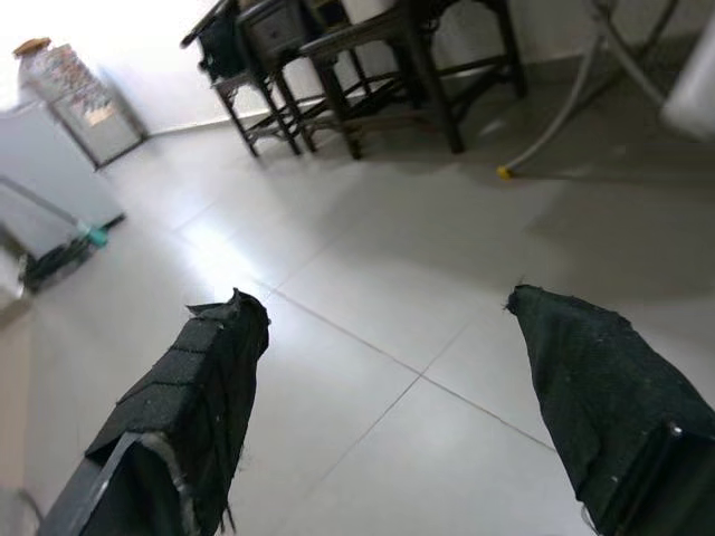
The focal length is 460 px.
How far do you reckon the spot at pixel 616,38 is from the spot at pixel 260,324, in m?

0.910 metres

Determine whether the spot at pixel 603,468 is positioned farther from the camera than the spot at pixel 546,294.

nope

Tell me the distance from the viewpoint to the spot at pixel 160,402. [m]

0.065 metres

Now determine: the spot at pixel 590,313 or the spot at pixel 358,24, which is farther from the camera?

the spot at pixel 358,24

